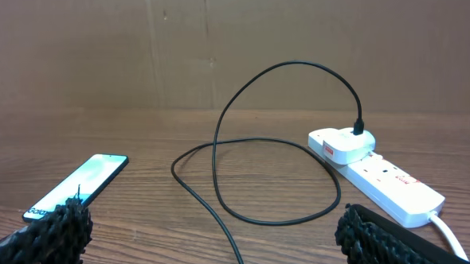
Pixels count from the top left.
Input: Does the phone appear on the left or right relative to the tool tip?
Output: left
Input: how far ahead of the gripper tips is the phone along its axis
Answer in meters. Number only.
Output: 0.277
